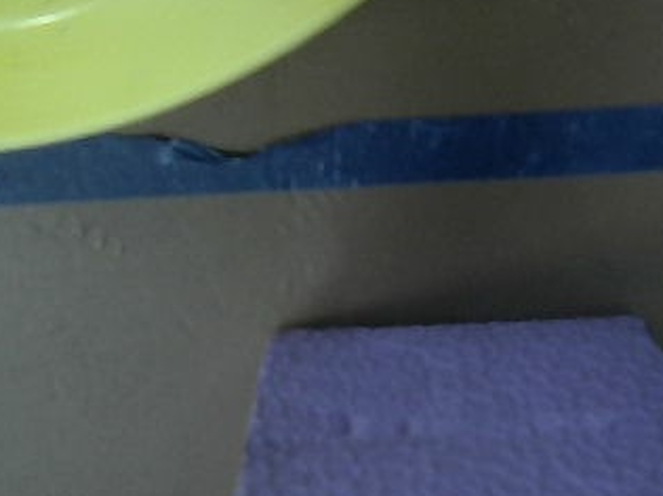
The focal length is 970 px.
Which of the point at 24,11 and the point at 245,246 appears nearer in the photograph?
the point at 24,11

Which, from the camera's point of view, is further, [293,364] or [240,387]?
[240,387]

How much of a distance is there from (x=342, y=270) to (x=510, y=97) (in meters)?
0.04

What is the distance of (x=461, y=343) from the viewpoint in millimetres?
140

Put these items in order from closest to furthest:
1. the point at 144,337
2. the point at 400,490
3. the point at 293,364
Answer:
the point at 400,490 < the point at 293,364 < the point at 144,337

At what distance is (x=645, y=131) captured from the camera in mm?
140

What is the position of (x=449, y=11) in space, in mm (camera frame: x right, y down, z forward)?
(16, -33, 134)

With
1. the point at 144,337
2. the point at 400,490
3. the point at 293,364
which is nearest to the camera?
the point at 400,490

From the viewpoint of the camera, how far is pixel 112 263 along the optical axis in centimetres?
15.1

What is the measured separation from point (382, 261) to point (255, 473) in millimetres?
47

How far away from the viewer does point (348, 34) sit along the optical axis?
13.6 centimetres

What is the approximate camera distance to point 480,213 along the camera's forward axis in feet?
0.48

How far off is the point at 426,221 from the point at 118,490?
2.84 inches

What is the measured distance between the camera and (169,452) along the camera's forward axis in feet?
0.54

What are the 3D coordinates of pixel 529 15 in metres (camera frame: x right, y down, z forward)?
(0.027, -0.032, 0.134)

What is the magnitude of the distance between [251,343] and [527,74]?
60mm

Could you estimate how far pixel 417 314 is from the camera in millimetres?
154

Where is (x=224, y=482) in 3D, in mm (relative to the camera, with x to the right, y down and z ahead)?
(-18, 40, 168)

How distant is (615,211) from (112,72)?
0.07 metres

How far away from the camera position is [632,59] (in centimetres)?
13.6

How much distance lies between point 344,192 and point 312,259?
1.2 centimetres

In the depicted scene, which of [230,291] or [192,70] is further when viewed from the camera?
[230,291]

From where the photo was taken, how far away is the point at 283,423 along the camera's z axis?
0.399ft
